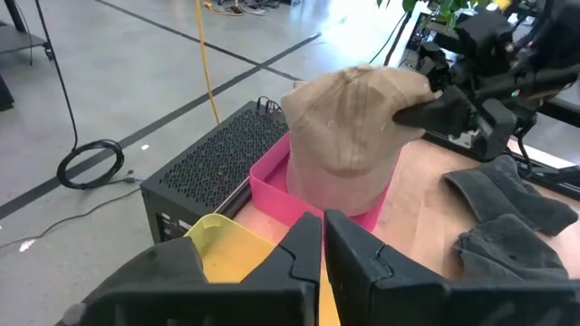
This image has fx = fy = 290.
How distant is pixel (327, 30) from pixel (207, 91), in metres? roughly 2.31 metres
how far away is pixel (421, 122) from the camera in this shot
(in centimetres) roughly 34 centimetres
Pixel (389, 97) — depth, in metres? roughly 0.32 metres
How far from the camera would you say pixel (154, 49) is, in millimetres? roughly 2653 millimetres
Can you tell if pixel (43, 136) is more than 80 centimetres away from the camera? yes
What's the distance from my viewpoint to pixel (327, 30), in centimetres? roughly 386 centimetres
